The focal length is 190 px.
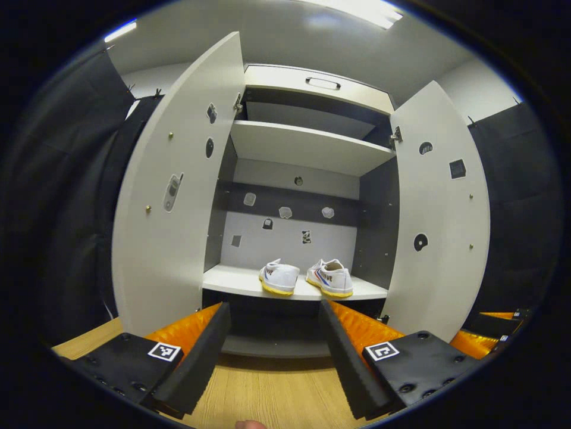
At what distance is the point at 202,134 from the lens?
10.17 inches

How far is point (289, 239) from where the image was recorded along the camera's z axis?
63.6 centimetres

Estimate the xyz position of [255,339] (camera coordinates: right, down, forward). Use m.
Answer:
(-0.076, 0.384, 0.408)

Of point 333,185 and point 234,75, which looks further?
point 333,185

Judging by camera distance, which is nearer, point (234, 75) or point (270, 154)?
point (234, 75)

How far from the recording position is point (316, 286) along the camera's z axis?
44.6 centimetres

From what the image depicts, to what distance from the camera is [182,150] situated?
20.8 cm

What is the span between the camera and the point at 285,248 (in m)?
0.634

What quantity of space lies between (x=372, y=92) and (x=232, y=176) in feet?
1.985

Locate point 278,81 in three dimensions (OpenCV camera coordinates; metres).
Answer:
(-0.013, -0.464, 0.450)

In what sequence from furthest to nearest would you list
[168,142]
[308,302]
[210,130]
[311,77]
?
[308,302]
[311,77]
[210,130]
[168,142]

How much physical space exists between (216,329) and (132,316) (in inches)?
4.32

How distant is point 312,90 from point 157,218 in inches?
21.82

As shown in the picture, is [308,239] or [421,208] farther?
[308,239]

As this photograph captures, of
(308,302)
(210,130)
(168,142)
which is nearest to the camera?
(168,142)

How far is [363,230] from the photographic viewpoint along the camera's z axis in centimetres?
59.4

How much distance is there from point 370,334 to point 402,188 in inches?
17.26

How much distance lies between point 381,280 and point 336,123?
58.9cm

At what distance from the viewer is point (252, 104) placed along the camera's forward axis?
0.533m

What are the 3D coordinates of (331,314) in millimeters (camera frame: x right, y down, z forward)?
(35, 82, 119)

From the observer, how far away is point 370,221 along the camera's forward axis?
1.844ft

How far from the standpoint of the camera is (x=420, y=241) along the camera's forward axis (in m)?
0.324

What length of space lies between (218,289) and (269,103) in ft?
2.054
